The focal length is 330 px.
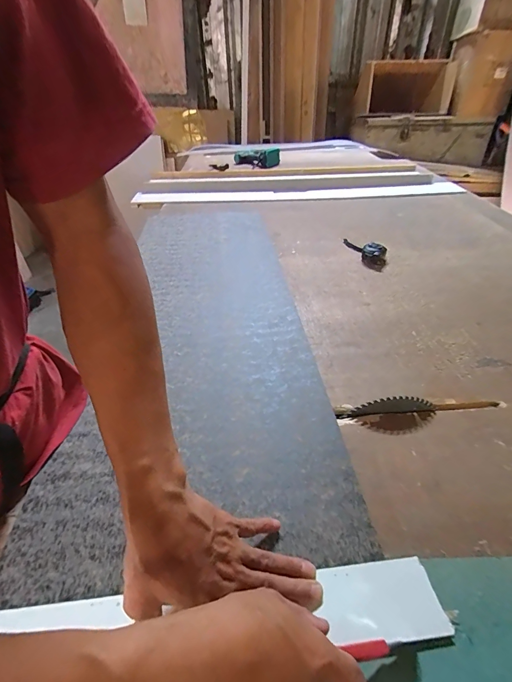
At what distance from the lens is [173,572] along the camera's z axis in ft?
0.851

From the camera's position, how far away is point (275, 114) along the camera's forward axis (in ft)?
7.276

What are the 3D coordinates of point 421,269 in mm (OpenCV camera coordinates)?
(389, -168, 773)

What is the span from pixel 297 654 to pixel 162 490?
0.462 feet

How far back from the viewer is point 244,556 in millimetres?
303

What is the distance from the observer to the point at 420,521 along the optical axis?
0.365m

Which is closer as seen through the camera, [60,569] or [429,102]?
[60,569]

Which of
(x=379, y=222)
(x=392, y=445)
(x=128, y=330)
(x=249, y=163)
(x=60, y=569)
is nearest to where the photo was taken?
(x=128, y=330)

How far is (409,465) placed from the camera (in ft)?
1.372

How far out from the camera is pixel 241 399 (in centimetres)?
50.0

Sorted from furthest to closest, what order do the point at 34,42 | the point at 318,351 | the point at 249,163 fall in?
the point at 249,163 > the point at 318,351 > the point at 34,42

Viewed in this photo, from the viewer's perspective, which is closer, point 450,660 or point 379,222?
point 450,660

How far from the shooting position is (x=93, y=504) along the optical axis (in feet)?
1.235

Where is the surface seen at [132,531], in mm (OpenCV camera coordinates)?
(-95, 147, 254)

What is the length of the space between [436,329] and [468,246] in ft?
1.274

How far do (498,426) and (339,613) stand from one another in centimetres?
33.4

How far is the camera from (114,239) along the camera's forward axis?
27.2cm

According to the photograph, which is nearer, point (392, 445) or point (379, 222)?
point (392, 445)

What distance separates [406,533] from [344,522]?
0.066 m

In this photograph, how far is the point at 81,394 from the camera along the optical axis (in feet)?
1.572

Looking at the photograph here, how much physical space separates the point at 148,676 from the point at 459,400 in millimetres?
493

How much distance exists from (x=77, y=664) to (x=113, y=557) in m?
0.181

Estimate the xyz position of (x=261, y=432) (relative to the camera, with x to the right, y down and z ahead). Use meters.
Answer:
(0.008, 0.127, 0.453)
